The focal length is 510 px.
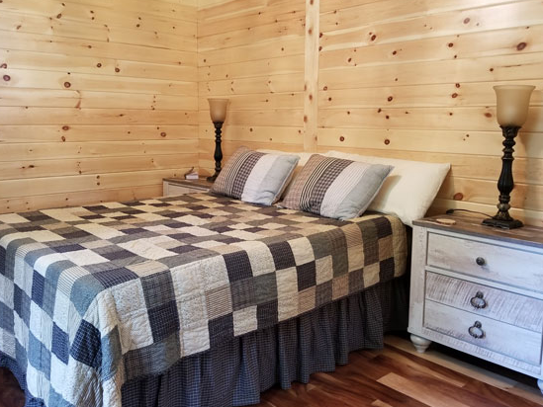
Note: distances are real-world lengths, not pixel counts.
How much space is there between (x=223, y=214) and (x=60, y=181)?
150cm

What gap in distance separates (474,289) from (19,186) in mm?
2832

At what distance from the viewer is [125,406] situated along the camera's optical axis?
1704 mm

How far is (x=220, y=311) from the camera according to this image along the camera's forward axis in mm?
1872

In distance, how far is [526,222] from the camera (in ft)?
7.94

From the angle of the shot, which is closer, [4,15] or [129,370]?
[129,370]

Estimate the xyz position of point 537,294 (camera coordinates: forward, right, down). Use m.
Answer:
(2.04, 1.06, 0.36)

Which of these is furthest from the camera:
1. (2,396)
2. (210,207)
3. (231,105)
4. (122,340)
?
(231,105)

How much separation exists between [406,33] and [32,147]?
2.48m

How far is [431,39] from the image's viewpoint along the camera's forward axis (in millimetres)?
2669

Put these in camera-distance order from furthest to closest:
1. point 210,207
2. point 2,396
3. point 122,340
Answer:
point 210,207 → point 2,396 → point 122,340

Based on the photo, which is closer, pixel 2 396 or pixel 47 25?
pixel 2 396

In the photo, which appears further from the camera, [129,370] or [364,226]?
[364,226]

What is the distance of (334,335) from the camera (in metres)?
2.38

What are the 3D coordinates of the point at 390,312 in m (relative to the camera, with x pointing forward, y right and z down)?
(2.65, 0.61, 0.57)

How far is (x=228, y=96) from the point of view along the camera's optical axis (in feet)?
12.8

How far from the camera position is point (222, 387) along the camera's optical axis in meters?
1.96

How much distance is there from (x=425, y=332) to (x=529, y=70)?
4.33 feet

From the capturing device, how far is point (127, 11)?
12.1 ft

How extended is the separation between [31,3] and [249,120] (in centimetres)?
164

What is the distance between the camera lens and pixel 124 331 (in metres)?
1.62

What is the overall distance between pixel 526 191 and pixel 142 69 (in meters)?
2.78

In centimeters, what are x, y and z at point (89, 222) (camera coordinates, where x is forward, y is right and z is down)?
(244, -88, 9)
